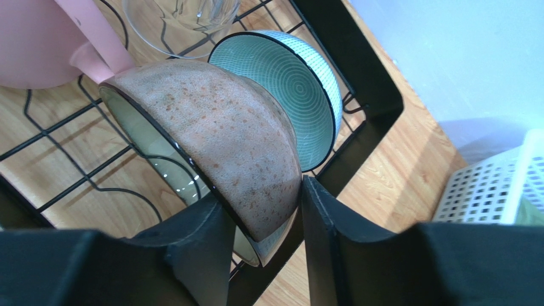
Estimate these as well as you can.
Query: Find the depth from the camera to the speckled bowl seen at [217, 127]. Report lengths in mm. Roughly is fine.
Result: 107
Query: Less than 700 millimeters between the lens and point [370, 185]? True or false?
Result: true
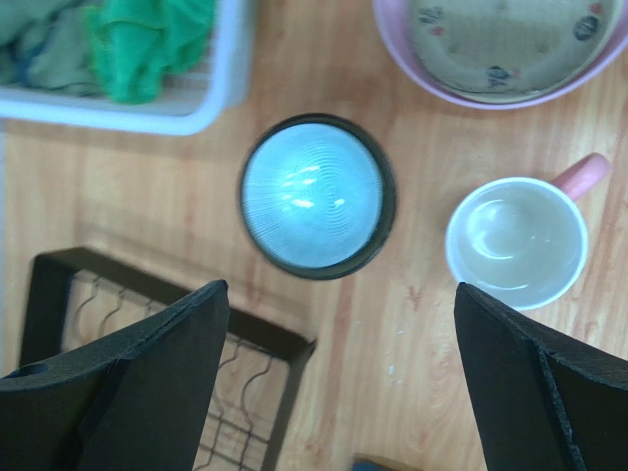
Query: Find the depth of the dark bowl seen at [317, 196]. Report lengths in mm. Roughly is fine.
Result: 367
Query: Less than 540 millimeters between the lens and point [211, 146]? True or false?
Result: true
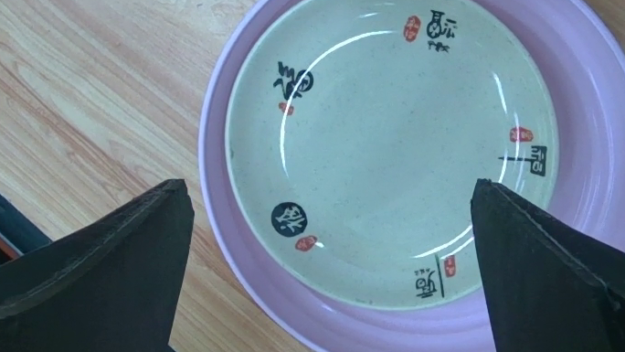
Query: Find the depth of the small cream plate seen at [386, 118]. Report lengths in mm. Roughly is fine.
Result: 276
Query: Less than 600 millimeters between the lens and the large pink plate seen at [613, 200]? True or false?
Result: true
